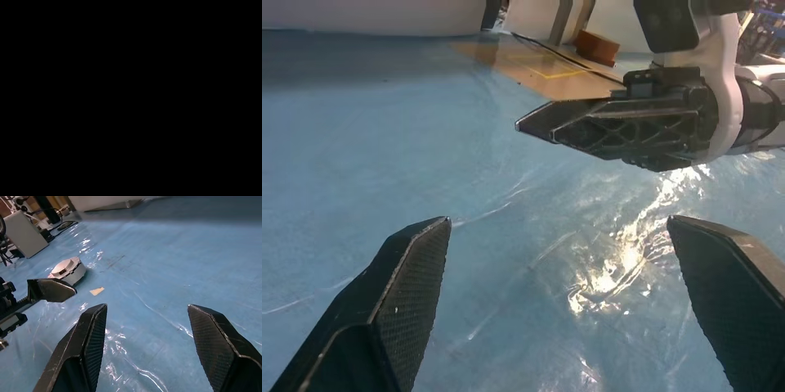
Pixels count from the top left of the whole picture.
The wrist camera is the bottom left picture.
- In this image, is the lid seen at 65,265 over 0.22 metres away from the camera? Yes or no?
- Yes.
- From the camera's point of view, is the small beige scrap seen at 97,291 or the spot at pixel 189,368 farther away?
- The small beige scrap seen at 97,291.
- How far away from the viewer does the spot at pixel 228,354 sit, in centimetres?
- 6 centimetres.
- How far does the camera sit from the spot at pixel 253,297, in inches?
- 7 inches.
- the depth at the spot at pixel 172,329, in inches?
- 8 inches.
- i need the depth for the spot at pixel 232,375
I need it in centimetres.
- 6 centimetres.
